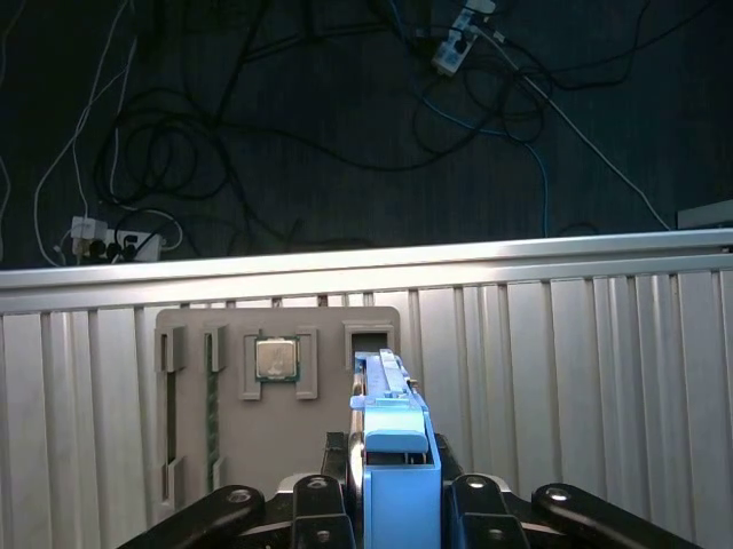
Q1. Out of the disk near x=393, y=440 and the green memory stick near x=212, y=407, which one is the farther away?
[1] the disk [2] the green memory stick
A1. [2] the green memory stick

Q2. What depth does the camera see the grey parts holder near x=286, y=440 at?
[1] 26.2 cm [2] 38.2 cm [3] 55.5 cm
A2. [2] 38.2 cm

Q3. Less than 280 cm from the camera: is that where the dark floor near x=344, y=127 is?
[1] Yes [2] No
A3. [1] Yes

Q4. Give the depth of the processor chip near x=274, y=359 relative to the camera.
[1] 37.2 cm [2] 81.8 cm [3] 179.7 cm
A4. [1] 37.2 cm

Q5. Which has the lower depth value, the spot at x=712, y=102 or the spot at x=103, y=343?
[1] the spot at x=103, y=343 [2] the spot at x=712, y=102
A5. [1] the spot at x=103, y=343

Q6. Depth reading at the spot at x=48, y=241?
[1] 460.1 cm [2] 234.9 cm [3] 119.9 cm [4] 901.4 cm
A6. [3] 119.9 cm

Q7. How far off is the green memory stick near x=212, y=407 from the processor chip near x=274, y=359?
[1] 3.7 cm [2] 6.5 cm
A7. [2] 6.5 cm

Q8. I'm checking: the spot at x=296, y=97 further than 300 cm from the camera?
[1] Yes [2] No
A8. [2] No

